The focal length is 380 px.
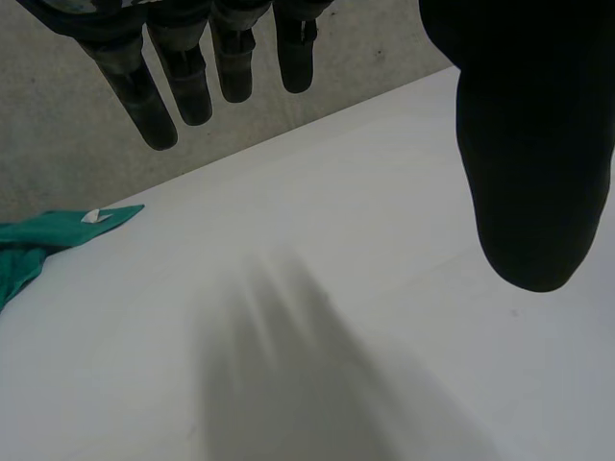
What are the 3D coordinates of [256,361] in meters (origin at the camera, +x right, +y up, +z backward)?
(-0.031, -0.076, -0.222)

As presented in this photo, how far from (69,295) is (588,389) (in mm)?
421

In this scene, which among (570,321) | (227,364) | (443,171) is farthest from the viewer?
(443,171)

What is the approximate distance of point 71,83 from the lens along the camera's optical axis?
589 mm

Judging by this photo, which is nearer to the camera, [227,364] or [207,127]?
[227,364]

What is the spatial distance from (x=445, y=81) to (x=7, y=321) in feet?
2.406

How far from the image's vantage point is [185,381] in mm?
225

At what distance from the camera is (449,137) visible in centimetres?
43.1

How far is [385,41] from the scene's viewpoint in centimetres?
73.5

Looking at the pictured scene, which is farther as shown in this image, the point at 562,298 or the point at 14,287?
the point at 14,287

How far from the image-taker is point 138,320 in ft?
0.983

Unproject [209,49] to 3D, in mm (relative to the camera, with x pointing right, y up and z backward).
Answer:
(-168, 313, -635)

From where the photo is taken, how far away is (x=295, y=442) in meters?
0.170

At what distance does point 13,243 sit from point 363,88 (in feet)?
2.087

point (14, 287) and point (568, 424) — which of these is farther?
point (14, 287)

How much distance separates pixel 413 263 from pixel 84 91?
0.604 meters

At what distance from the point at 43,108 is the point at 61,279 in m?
0.332

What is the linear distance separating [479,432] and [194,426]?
0.450ft

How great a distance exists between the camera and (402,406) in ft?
0.556

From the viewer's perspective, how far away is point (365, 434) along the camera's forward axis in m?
0.163

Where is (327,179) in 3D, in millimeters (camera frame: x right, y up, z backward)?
(22, 64, -441)

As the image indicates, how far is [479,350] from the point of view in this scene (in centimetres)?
18.2

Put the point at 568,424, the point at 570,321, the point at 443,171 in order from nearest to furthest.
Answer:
the point at 568,424 < the point at 570,321 < the point at 443,171
